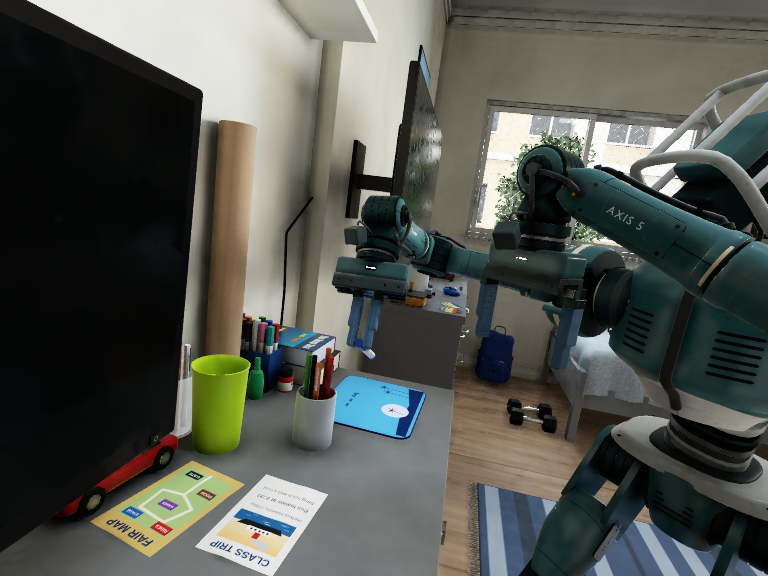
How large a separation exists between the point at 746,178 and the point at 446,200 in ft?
9.682

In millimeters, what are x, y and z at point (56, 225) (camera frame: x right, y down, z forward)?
(-218, -42, 281)

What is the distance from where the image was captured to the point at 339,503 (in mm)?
587

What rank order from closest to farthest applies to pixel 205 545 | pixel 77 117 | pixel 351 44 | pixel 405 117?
pixel 77 117 < pixel 205 545 < pixel 405 117 < pixel 351 44

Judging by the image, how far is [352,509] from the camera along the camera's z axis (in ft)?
1.898

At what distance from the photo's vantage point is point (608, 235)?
1.449 feet

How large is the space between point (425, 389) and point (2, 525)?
2.693 ft

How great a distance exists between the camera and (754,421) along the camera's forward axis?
2.079 feet

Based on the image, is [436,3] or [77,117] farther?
[436,3]

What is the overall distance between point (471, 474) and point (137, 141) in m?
2.093

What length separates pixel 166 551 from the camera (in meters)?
0.473

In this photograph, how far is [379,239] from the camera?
0.640 metres

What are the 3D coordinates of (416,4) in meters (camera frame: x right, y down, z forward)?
(0.158, -1.377, 2.053)

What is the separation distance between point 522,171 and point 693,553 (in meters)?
2.026

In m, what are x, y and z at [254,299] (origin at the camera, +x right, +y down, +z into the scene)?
(-0.316, 0.028, 1.031)

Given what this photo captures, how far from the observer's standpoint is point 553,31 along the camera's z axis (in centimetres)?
310.8

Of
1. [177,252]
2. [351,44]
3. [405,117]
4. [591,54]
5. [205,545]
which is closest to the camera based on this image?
[177,252]

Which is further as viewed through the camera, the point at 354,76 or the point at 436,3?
the point at 436,3

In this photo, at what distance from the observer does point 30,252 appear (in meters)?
0.268

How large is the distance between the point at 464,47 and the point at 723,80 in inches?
71.58

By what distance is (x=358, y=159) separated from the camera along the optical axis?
1.450 meters

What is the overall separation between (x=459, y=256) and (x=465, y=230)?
8.532 feet

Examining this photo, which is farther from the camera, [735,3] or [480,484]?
[735,3]
